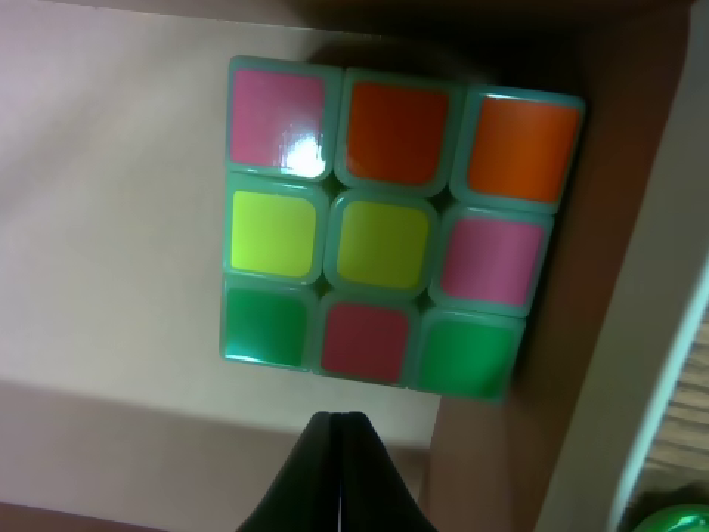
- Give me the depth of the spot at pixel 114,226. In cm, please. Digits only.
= 14.6
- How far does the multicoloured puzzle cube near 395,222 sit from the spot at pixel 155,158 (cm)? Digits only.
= 9.1
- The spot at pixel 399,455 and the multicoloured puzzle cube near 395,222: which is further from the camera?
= spot at pixel 399,455
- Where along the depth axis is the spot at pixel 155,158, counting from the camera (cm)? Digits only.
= 13.8
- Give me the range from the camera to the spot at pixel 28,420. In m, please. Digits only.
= 0.174
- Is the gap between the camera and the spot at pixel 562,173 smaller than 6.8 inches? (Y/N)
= Y
